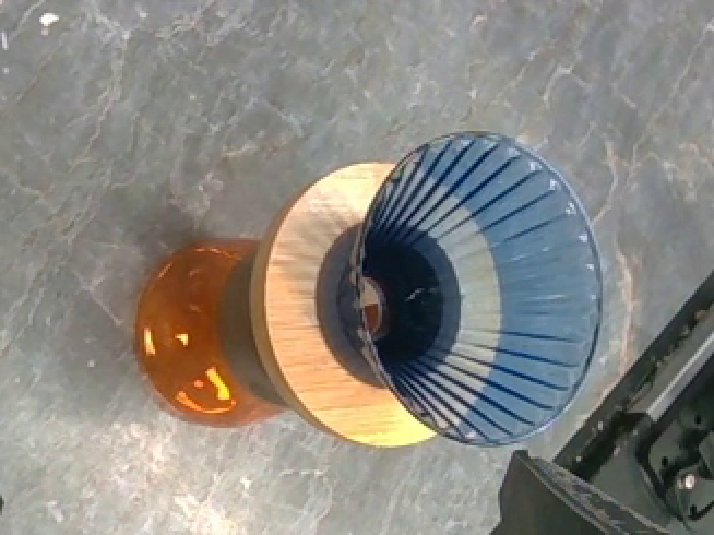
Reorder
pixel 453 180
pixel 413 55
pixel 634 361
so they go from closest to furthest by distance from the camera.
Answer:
pixel 453 180 < pixel 413 55 < pixel 634 361

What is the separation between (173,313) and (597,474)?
29.4 cm

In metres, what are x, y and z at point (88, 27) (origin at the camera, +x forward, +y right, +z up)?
(0.435, -0.125, 0.110)

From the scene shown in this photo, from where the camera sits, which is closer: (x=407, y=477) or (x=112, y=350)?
(x=112, y=350)

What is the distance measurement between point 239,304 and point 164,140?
0.142 metres

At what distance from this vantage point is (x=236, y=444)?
451mm

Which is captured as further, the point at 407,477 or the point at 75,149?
the point at 407,477

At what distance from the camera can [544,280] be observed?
0.330 m

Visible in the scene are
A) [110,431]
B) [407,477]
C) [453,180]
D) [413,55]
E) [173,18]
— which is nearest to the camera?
[453,180]

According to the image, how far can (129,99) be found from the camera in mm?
442

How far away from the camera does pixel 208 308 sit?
0.399 meters

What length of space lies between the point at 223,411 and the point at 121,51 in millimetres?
175

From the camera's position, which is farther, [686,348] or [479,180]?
[686,348]

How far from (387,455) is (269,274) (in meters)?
0.215

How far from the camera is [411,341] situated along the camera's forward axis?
0.347 metres

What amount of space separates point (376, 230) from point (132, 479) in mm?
181

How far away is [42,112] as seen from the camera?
418mm

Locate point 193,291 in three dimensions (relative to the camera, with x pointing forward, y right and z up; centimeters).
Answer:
(41.2, -7.3, -1.1)

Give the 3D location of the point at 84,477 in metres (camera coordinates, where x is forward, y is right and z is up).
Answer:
(0.408, -0.123, -0.094)

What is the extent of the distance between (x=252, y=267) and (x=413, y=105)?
0.756 feet

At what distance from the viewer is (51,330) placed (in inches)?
16.07

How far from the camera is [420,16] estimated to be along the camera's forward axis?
541 mm

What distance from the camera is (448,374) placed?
32.8 cm
